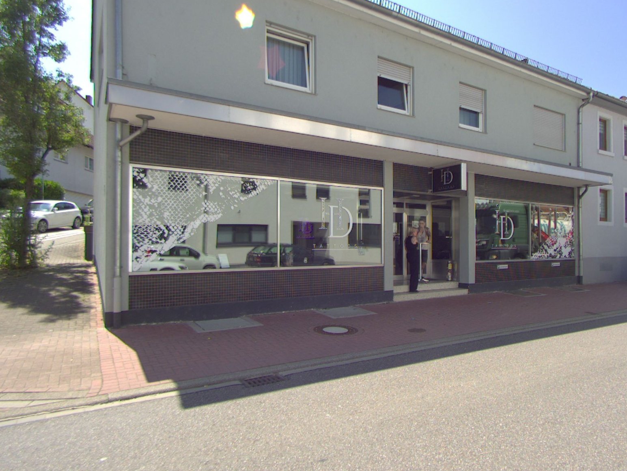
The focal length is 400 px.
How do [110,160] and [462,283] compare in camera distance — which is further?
[462,283]

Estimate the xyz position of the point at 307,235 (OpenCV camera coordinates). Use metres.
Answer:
(-0.21, 0.00, 15.60)

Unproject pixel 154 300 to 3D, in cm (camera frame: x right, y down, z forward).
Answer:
(-282, 112, 719)

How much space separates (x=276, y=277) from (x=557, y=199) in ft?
36.2

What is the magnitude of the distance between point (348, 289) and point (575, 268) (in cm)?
1005

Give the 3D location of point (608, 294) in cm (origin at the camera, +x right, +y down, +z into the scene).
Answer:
(860, 166, 1136)

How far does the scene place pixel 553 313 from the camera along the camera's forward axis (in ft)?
28.0

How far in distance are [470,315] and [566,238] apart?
878 cm

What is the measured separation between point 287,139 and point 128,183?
10.2 ft

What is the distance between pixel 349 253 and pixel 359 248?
0.34m

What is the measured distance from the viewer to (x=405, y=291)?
10.1 metres

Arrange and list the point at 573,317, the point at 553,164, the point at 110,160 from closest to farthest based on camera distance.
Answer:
the point at 110,160 → the point at 573,317 → the point at 553,164

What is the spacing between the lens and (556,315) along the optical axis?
27.5ft

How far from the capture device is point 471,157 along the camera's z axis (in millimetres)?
9955

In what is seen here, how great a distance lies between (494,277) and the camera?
1202 centimetres

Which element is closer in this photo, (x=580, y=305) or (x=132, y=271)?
(x=132, y=271)

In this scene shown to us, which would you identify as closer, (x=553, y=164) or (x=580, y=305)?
(x=580, y=305)

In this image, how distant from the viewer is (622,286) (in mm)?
13261

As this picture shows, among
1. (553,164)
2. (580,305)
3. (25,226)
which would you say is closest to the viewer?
(580,305)

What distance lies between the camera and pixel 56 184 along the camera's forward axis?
24.2 meters

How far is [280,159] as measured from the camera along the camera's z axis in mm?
8526

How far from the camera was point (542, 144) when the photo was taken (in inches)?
524

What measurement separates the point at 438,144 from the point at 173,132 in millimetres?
5899
